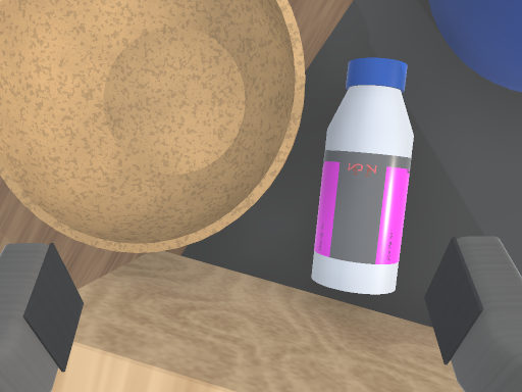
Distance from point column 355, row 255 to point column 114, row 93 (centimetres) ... 16.8 cm
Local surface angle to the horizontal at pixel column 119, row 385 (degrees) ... 0°
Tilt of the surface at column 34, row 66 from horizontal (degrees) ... 68°
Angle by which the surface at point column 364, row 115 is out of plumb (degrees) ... 63°
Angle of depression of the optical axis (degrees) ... 83°
